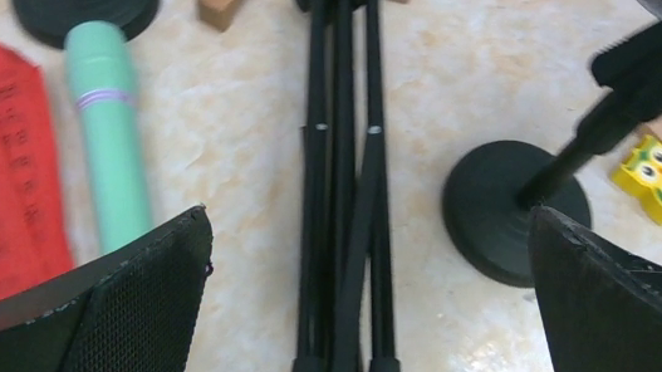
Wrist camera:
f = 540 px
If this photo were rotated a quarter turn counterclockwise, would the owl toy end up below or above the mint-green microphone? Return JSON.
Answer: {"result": "above"}
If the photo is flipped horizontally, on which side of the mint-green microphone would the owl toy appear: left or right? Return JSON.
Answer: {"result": "left"}
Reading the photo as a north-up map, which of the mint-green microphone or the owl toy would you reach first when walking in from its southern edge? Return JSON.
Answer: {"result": "the owl toy"}
